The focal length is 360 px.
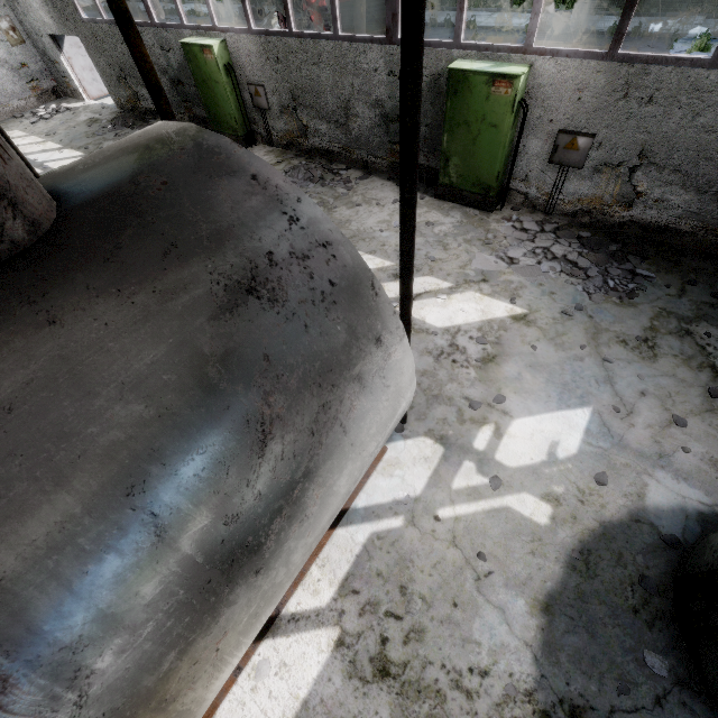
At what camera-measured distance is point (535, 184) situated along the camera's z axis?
7.47 m

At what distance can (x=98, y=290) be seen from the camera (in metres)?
1.71

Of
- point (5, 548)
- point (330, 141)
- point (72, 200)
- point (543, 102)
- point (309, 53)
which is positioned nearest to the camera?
point (5, 548)

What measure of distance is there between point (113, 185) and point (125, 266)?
62cm

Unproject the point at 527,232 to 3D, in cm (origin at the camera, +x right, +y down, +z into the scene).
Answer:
(347, -259, 738)

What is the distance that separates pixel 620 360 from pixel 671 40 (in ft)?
54.7

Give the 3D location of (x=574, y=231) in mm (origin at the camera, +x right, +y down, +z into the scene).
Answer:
(4380, -2583, 7281)

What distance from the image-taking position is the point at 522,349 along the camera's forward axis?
223 inches

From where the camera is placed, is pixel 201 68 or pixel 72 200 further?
pixel 201 68

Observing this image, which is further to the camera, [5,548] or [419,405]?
[419,405]

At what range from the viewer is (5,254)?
5.55 ft

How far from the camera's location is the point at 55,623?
142 cm

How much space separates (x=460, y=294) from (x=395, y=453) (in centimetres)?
325

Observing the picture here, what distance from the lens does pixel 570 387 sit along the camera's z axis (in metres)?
5.18

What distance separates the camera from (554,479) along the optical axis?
4441mm

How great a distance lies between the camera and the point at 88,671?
149cm

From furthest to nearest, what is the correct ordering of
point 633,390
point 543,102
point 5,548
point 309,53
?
point 309,53, point 543,102, point 633,390, point 5,548

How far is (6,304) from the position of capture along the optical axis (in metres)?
1.60

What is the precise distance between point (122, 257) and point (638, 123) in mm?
7883

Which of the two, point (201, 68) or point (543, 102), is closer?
point (543, 102)

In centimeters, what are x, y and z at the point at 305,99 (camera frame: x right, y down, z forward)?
(-136, -663, 916)

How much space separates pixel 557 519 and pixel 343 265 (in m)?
3.91

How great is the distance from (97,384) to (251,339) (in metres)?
0.71
